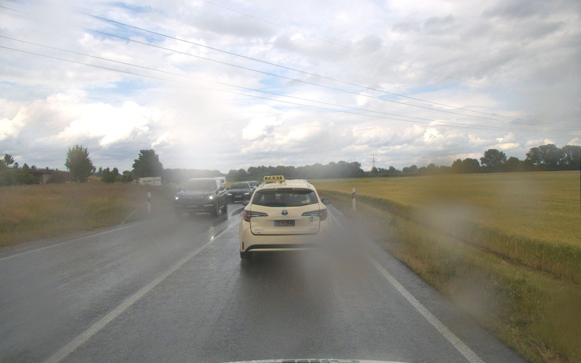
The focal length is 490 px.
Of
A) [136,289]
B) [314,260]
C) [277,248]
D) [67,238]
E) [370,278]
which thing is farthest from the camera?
[67,238]

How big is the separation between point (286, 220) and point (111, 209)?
20.3 m

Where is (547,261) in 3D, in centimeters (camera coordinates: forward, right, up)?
(1183, 611, -192)

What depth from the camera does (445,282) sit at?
23.1 ft

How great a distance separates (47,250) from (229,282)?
19.4 feet

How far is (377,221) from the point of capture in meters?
16.8

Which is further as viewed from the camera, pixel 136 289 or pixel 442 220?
pixel 442 220

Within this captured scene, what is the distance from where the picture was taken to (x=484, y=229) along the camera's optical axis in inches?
629

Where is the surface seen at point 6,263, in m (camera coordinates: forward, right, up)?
(9.10, -5.38, -1.50)

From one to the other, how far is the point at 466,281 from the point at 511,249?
7872mm

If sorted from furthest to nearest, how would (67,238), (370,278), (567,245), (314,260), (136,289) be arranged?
(67,238), (567,245), (314,260), (370,278), (136,289)

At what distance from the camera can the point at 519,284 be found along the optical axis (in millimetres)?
6480

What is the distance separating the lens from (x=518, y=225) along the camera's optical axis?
16661 millimetres

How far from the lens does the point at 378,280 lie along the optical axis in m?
7.45

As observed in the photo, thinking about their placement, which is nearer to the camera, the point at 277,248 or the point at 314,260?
the point at 277,248

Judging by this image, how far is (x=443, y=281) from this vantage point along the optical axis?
709cm

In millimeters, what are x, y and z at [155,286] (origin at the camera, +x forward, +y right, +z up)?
(7073, -2031, -1486)

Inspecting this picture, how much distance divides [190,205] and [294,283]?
13523mm

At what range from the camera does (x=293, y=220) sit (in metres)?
8.38

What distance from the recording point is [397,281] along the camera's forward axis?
728 centimetres

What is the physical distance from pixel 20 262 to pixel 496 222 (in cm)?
1439

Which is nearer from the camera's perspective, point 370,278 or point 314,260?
point 370,278

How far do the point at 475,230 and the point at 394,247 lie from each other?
24.6 feet
